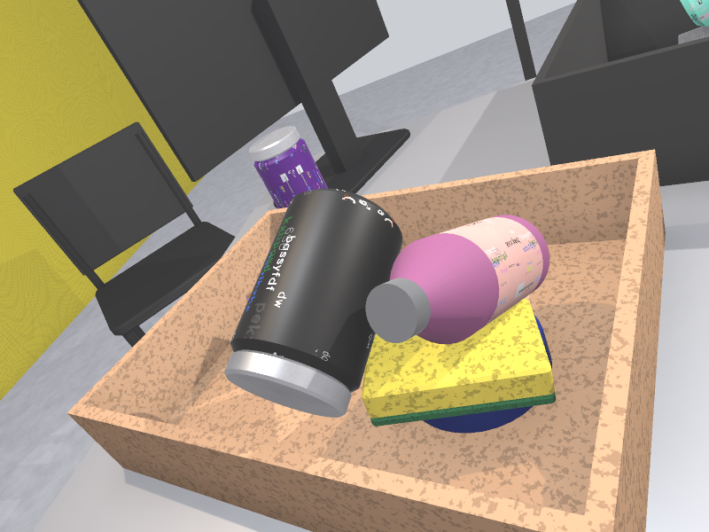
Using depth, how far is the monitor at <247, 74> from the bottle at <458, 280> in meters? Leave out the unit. 0.543
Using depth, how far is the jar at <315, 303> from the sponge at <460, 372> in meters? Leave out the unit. 0.093
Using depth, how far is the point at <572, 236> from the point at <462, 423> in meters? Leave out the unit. 0.207
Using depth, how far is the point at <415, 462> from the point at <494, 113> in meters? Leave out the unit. 0.602
